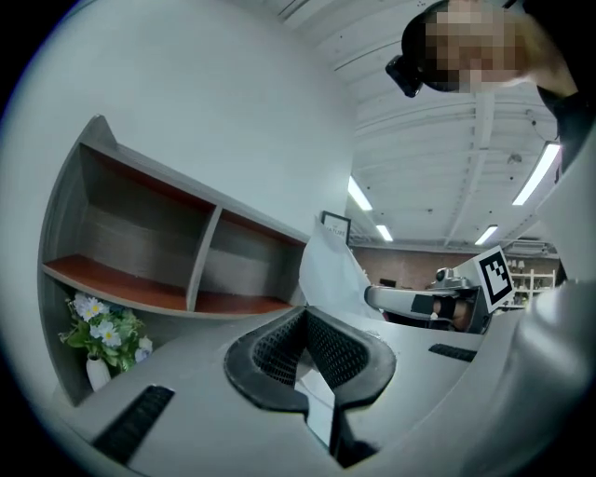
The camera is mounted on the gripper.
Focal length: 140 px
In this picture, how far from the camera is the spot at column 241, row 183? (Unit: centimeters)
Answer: It's roughly 38.7 cm from the lens.
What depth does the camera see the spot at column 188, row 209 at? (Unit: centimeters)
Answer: Roughly 29.1 cm.
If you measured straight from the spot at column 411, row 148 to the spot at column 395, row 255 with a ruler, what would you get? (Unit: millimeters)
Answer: Looks like 3985 mm.
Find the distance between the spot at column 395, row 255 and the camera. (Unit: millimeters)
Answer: Approximately 4426 mm.
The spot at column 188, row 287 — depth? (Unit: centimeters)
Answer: Its depth is about 23.8 cm.
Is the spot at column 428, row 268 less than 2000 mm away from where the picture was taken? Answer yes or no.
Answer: No.
